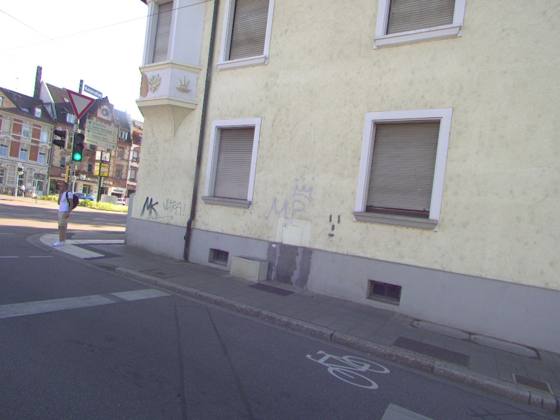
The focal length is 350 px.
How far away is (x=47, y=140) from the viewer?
53450 millimetres

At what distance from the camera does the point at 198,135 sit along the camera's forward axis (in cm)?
917

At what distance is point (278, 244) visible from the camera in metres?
7.64

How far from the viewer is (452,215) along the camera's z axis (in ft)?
19.8

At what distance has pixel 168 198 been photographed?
9.56 m

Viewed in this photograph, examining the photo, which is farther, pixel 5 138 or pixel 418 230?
pixel 5 138

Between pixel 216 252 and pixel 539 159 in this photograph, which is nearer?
pixel 539 159

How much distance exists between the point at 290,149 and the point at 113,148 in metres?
6.49

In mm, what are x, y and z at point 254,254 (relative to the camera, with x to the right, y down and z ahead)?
(-588, 993, 7907)

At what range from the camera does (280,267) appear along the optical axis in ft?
24.7

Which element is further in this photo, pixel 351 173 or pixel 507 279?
pixel 351 173

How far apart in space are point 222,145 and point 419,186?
4.91m

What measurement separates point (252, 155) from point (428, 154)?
12.5ft

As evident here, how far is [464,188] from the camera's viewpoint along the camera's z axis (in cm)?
598

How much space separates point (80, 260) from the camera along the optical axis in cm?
800

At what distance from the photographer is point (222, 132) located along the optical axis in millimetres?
8967

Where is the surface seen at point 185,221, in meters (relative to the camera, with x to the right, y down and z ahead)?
(-2.54, 0.29, 9.19)

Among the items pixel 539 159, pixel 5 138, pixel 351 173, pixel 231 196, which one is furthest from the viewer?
pixel 5 138

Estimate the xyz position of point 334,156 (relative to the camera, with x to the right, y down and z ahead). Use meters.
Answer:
(1.12, -1.05, 7.18)

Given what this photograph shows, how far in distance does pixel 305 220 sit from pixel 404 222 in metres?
2.03

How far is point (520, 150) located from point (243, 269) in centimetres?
544

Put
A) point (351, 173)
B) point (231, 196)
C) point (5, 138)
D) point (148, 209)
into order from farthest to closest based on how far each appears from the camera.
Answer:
point (5, 138), point (148, 209), point (231, 196), point (351, 173)

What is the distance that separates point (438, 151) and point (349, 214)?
1.93 meters
